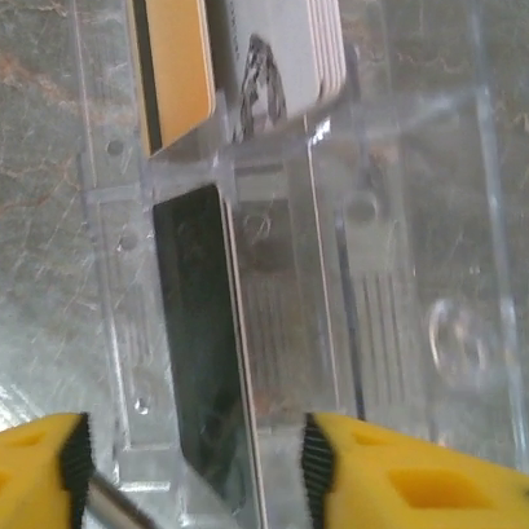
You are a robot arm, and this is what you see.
**Question:** Which half of the frame is the worse place to drop a tool that must not touch the part of the card holder at <397, 264>, left or right?
**Answer:** Right

**Question:** If the photo were a map with north at the top, would the orange card at <171, 44> be south of the black card at <203, 367>?
**Answer:** No

**Question:** Would you need to add to the orange card at <171, 44>'s x-coordinate to reach the centre's x?
**Answer:** Yes

